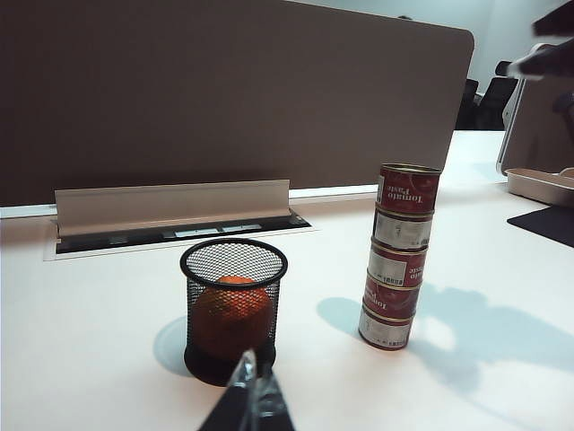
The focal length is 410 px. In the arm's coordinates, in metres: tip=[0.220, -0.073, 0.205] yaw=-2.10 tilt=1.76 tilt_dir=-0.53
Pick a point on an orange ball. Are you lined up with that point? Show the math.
Orange ball: at (231, 321)
Spot straight below the gripper: below the image
Offset right in the image ≈ -0.037 m
Offset up in the image ≈ 0.206 m
Image right, in the arm's axes = (cos(yaw), sin(yaw)) = (cos(-2.10), sin(-2.10)) = (-0.505, -0.863)
Image up, in the arm's axes = (-sin(yaw), cos(yaw)) = (0.863, -0.505)
Move = offset right × image right + offset up × image up = -0.037 × (-0.505, -0.863) + 0.206 × (0.863, -0.505) = (0.196, -0.072) m
Target = tip + move = (0.220, -0.073) + (0.196, -0.072) = (0.416, -0.145) m
Distance to move = √(0.196² + (-0.072)²) = 0.209 m
Lined up (within 0.02 m)? 0.209 ≥ 0.02, so no
